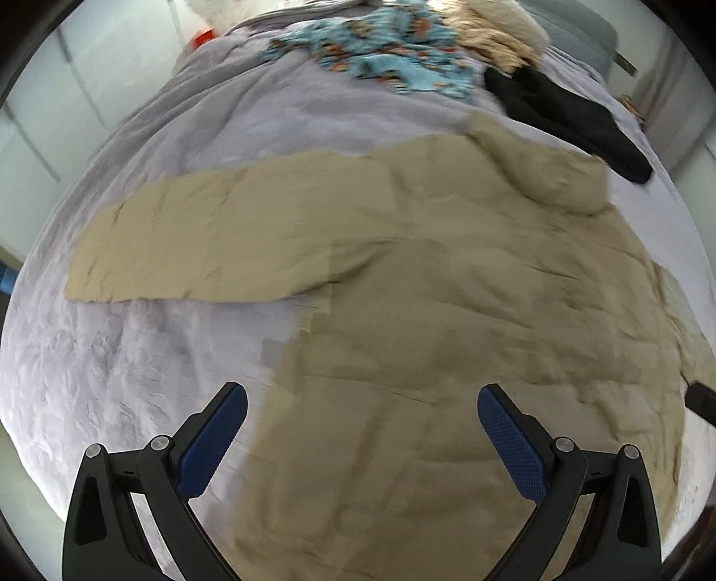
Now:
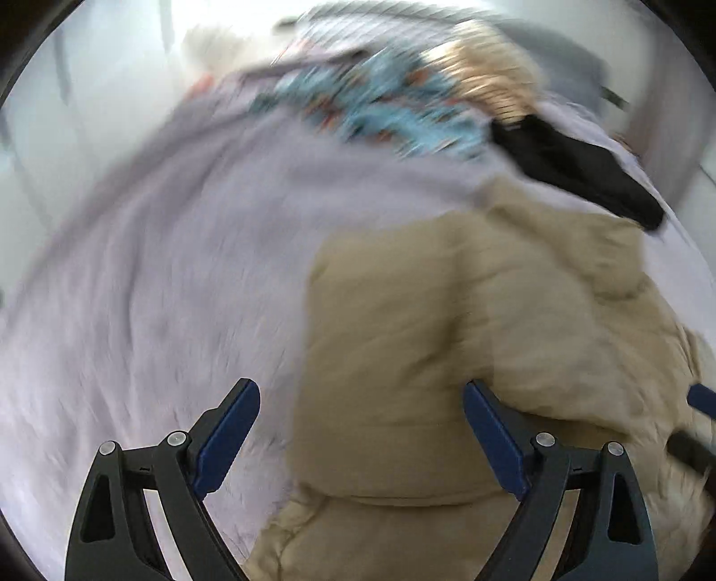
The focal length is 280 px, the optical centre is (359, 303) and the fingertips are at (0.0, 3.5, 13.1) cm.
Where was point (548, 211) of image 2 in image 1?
[517, 139]
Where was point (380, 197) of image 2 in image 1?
[381, 125]
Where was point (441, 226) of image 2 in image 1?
[423, 145]
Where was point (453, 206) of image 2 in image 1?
[436, 131]
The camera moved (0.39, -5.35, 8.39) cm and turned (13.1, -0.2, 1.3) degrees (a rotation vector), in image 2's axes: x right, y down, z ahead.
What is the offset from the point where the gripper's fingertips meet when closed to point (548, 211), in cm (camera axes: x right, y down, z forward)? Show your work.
Match in image 1: (517, 139)
Lens distortion: significant, but it mostly cancels in the depth
Without the rotation = (517, 139) rotated by (-13.1, 0.2, -1.3) degrees = (500, 213)
Shift in x = 500 - 548 = -48 px
Pixels from centre = 500 - 359 = 141 px
Depth = (focal length × move right - pixels from centre × move ahead) / shift = (280 × 0.39 - 141 × 8.39) / (-48) = (109.2 - 1182.99) / (-48) = -1073.79 / (-48) = 22.4 cm
Right of the camera ≈ 19.2 cm
Down from the camera ≈ -9.3 cm
Offset = (right, down, depth) - fingertips = (19.2, -9.3, 22.4) - (0.0, 3.5, 13.1) = (19.2, -12.8, 9.3) cm
Would the fingertips close on that exact spot? no
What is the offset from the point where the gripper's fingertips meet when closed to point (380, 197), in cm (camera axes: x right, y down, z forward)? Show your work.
Match in image 1: (381, 125)
Lens distortion: too large to triangulate
Estimated depth ≈ 29.8 cm
Right of the camera ≈ 2.4 cm
Down from the camera ≈ -12.0 cm
Offset = (right, down, depth) - fingertips = (2.4, -12.0, 29.8) - (0.0, 3.5, 13.1) = (2.4, -15.5, 16.7) cm
Would the fingertips close on that exact spot? no
